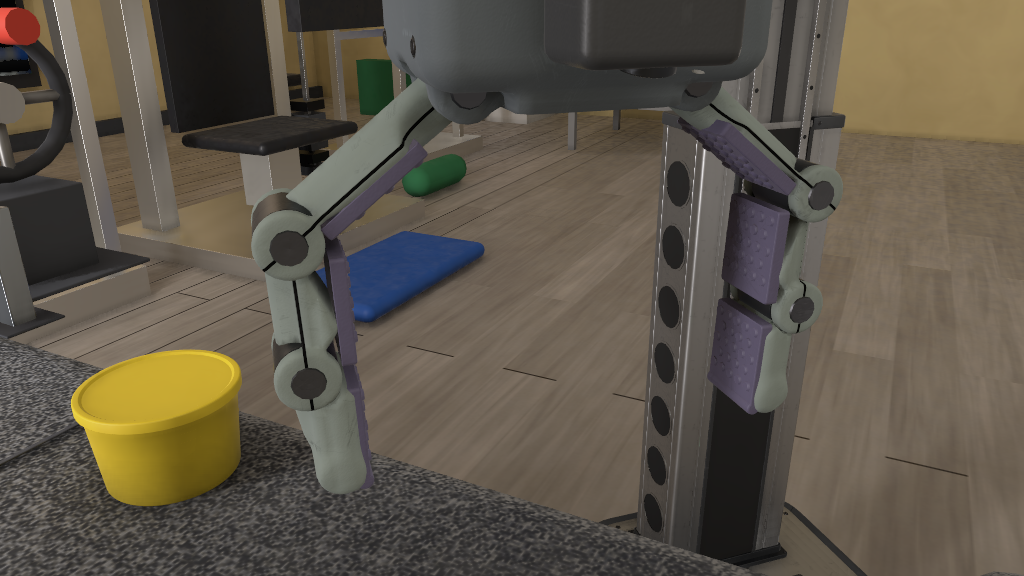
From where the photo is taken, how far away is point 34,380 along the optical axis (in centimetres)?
78.1

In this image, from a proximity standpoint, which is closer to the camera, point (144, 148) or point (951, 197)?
point (144, 148)

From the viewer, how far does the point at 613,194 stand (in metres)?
4.35

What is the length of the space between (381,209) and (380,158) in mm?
3658

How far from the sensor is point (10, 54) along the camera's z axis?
5.42 meters

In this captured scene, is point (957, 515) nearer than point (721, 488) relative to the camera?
No

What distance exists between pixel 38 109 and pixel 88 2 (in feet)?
3.14

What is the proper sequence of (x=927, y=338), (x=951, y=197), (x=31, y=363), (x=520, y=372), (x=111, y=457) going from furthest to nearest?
(x=951, y=197) → (x=927, y=338) → (x=520, y=372) → (x=31, y=363) → (x=111, y=457)

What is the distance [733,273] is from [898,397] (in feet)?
7.35

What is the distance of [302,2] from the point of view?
2.87 m

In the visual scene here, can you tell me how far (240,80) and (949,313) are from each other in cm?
320.8

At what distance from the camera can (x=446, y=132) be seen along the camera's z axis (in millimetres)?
6303

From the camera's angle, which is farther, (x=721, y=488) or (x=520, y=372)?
(x=520, y=372)

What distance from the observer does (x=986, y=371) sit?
7.602 feet

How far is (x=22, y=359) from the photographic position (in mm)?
826

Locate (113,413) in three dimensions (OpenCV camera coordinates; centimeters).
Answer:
(-29.8, 9.4, 56.6)

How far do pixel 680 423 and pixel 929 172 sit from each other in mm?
4575

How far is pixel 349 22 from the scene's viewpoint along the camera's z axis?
3.12 metres

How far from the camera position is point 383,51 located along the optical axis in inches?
312.21

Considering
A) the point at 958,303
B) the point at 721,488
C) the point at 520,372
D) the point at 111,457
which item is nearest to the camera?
the point at 111,457

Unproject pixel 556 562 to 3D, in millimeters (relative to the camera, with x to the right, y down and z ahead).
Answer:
(31, 191, 528)

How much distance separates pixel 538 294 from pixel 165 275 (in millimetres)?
1558

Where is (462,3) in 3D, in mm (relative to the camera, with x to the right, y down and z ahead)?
(-9, -52, 138)
